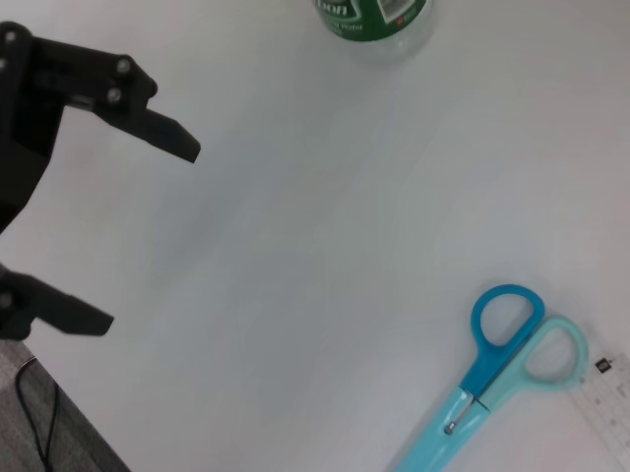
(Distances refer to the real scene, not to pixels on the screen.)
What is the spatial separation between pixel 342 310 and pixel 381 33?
0.14 metres

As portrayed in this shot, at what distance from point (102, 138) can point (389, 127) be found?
0.598ft

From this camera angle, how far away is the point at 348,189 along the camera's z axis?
12.48 inches

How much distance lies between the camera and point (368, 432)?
0.29m

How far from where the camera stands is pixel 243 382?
0.31 metres

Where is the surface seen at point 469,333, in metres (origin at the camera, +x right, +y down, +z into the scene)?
(0.070, 0.046, 0.283)

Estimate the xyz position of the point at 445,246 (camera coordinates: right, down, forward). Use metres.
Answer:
(0.061, 0.004, 0.295)

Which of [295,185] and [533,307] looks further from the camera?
[295,185]

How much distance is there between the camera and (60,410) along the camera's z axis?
1111mm

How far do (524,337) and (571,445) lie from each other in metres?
0.05

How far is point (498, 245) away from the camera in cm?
28.7

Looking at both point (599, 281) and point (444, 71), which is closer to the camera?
point (599, 281)

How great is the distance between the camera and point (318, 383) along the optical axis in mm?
300

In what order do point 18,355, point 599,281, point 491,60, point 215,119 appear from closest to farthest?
1. point 599,281
2. point 491,60
3. point 215,119
4. point 18,355

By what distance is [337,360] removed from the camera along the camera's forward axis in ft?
0.98

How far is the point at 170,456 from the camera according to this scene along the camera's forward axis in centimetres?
31.7

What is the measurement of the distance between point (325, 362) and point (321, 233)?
0.220 feet

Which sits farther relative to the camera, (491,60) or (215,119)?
(215,119)

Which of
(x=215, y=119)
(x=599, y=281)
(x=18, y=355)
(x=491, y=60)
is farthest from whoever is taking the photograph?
(x=18, y=355)

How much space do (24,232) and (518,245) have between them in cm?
29.6

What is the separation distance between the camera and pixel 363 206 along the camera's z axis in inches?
12.30

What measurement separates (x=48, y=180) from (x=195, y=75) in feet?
0.38

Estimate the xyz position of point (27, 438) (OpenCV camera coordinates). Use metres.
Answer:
(-0.550, 0.375, 1.123)
